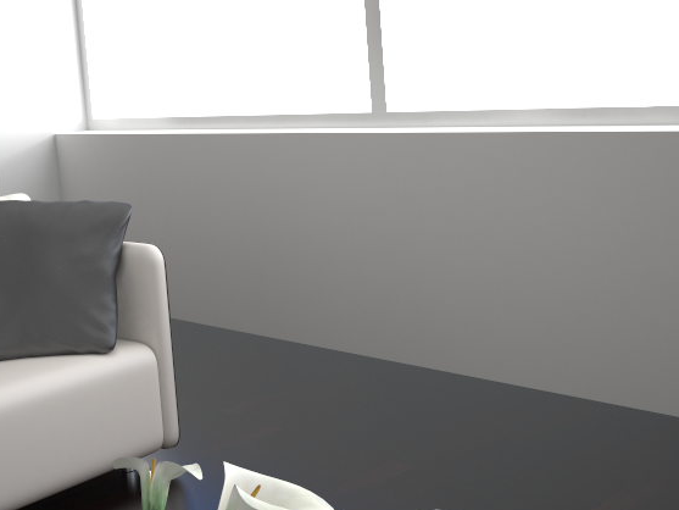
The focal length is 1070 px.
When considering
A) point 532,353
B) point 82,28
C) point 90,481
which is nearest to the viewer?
point 90,481

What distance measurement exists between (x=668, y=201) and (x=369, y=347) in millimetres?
1384

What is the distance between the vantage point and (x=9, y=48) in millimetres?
5245

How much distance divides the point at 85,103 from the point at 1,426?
3164 mm

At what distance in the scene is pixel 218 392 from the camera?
3.89m

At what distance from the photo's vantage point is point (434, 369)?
13.1 feet

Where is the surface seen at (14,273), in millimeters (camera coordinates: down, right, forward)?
(55, -945, 3087)

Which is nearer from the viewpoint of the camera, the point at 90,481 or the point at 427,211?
the point at 90,481

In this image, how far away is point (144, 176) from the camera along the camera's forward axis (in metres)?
5.01

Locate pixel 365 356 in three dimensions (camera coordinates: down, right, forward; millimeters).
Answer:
(390, 97, 4223)

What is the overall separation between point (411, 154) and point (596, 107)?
68 centimetres

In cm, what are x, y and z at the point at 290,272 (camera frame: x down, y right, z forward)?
(7, -20, 444)

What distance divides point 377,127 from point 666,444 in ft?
5.54

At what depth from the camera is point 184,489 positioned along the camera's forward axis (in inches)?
119

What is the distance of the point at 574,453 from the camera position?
10.3 ft

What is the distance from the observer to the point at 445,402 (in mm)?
3640

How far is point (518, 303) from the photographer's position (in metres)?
3.70

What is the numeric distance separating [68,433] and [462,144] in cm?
166

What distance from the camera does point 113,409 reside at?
9.84 ft

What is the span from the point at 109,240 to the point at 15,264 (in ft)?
0.92

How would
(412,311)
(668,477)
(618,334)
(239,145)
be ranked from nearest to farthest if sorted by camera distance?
1. (668,477)
2. (618,334)
3. (412,311)
4. (239,145)

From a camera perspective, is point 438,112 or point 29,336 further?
point 438,112

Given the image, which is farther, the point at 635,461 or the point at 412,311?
the point at 412,311
